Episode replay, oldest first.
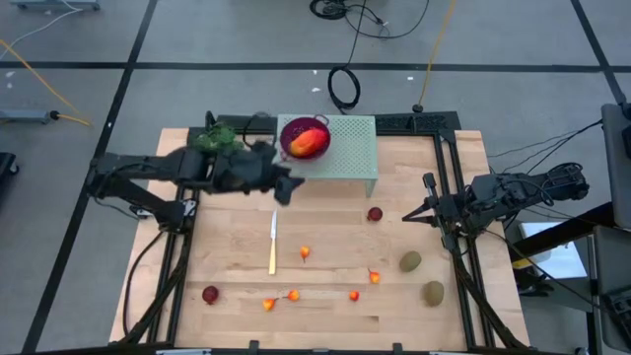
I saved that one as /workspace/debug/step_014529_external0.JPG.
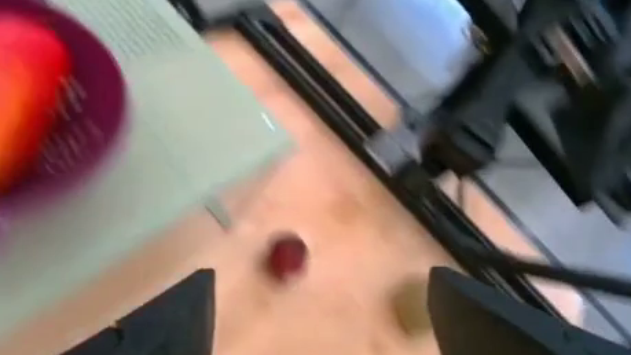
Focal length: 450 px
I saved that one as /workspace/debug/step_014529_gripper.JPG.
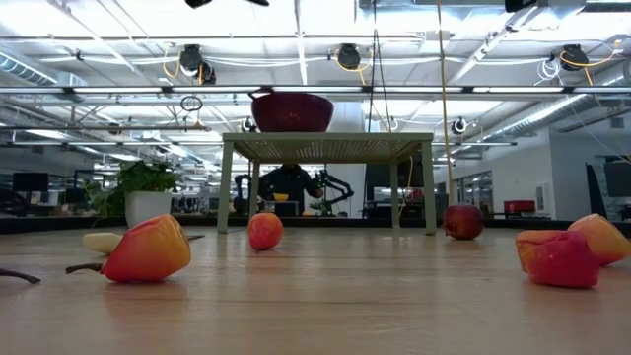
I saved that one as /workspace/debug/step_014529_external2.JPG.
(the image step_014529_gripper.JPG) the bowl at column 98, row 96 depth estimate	9.6 inches
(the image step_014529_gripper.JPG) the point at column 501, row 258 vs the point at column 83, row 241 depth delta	15.9 inches
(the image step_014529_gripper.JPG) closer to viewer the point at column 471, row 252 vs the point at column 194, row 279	The point at column 194, row 279
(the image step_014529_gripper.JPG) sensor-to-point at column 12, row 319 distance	8.3 inches
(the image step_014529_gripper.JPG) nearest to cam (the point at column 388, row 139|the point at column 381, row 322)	The point at column 381, row 322
